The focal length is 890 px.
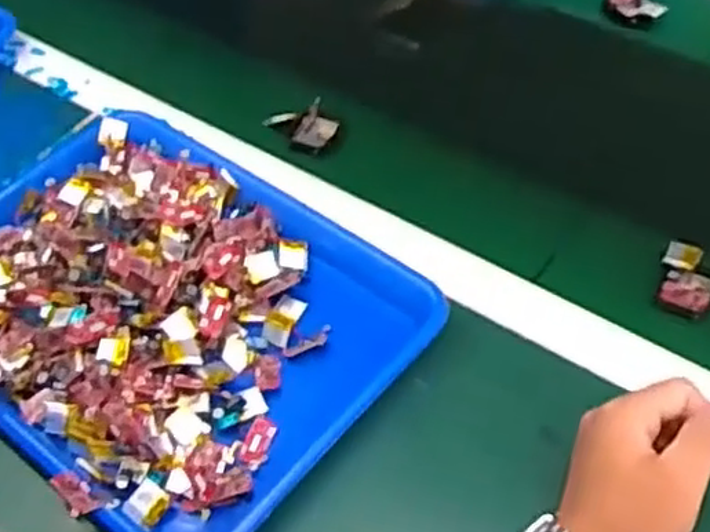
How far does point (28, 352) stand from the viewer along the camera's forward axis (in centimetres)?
56.3

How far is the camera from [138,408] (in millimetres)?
524

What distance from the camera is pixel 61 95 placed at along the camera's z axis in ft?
2.45

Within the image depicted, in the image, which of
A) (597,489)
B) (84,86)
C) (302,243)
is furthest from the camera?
(84,86)

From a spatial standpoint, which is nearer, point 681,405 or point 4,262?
point 681,405

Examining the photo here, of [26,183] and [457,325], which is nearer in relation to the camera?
[457,325]

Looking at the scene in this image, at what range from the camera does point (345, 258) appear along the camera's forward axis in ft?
1.98

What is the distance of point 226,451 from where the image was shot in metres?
0.52

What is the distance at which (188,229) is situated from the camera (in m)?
0.62

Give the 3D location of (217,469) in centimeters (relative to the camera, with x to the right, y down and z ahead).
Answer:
(-8.1, 11.9, 51.5)

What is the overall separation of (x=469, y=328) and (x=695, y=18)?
0.40 meters

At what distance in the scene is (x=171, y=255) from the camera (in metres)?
0.60

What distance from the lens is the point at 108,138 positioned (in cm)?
66.3

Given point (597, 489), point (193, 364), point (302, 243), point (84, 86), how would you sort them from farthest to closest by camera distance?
point (84, 86), point (302, 243), point (193, 364), point (597, 489)

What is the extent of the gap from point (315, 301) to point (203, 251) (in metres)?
0.08

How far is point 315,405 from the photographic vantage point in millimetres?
545

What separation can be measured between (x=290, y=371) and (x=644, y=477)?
22.9 cm

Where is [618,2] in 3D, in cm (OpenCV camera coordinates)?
(23.2, -23.3, 79.3)

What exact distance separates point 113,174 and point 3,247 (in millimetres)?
98

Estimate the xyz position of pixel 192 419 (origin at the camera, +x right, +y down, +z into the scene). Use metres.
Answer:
(-0.099, 0.093, 0.533)

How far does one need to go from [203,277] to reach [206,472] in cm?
13.5

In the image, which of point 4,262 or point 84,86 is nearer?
point 4,262

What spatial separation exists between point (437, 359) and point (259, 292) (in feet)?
0.41
